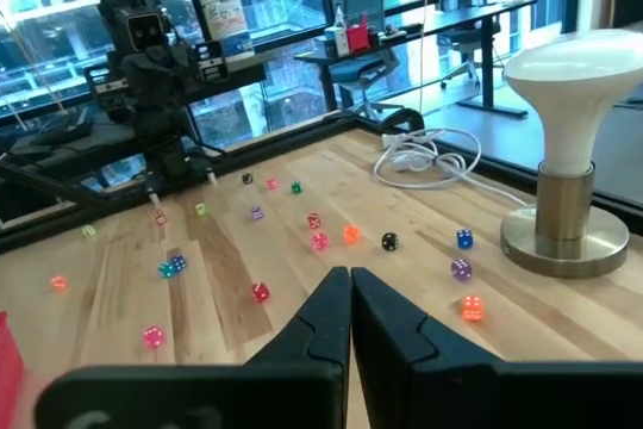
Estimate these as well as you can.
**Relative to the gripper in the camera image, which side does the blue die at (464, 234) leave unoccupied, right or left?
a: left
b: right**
a

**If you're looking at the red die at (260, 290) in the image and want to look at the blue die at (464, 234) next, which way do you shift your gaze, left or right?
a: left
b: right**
b

